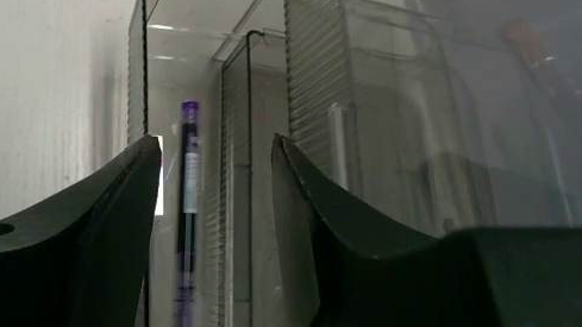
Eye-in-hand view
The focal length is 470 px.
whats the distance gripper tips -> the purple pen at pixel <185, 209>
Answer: Distance is 14.9 cm.
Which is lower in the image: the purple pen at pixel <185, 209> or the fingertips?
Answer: The purple pen at pixel <185, 209> is lower in the image.
